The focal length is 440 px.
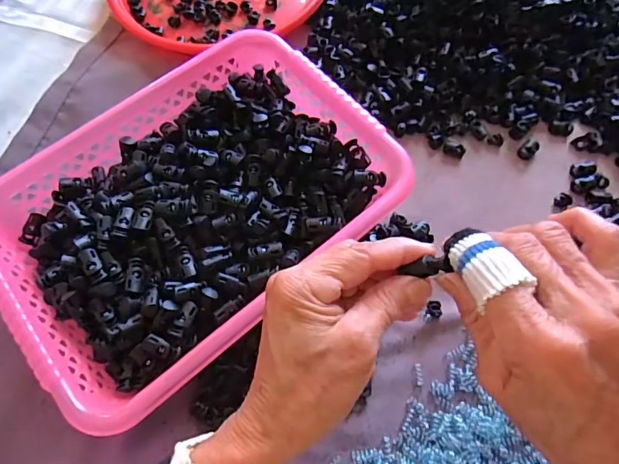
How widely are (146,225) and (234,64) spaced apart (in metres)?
0.18

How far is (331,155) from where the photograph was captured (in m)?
0.38

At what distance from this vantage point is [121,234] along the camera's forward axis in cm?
33.6

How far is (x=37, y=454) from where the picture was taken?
12.94 inches

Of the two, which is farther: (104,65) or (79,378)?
(104,65)

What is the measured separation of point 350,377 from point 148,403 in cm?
15.1

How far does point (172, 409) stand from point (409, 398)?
18.6 cm

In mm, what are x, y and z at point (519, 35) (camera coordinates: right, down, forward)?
(210, -200, 456)

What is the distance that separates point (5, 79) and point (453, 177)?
48.9cm

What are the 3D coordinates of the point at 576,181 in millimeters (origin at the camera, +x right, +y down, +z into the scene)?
(253, -50, 444)

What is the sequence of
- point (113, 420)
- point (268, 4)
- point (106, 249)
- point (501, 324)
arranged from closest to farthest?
point (501, 324) → point (113, 420) → point (106, 249) → point (268, 4)

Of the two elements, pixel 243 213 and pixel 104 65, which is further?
pixel 104 65

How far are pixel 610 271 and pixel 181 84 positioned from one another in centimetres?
34.0

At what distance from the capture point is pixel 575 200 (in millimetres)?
439

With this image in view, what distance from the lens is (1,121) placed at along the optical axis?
0.44 meters

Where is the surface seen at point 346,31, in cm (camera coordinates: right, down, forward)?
(3.9, -22.0, 47.7)

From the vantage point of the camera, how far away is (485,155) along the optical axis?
0.45 m

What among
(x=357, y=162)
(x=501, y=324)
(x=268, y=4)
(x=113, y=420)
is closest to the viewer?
(x=501, y=324)

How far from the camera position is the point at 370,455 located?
0.35 metres

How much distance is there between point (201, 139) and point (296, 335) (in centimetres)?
23.3

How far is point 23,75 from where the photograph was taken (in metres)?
0.46

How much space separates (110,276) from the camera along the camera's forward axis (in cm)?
32.8

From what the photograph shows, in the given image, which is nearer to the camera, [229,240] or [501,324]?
[501,324]
